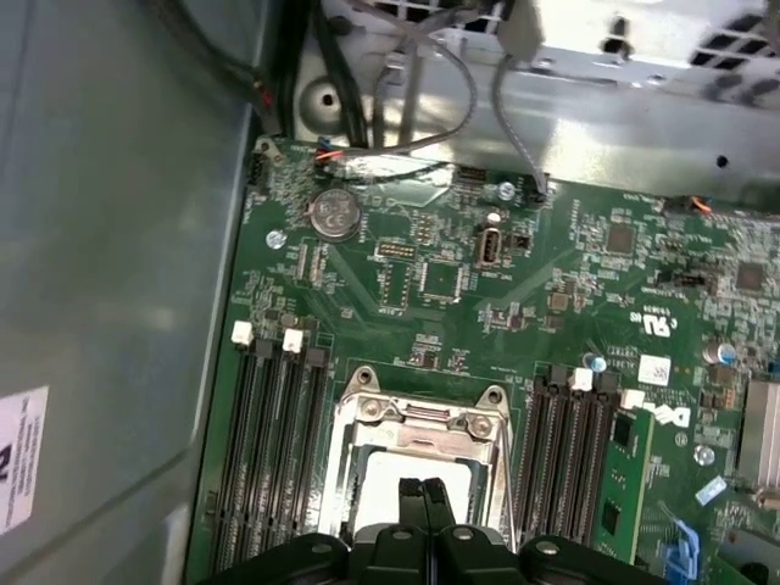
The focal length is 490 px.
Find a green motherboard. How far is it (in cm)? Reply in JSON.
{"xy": [456, 280], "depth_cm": 20.6}
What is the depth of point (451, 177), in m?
0.21
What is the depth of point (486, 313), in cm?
20.6
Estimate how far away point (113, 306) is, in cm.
12.7
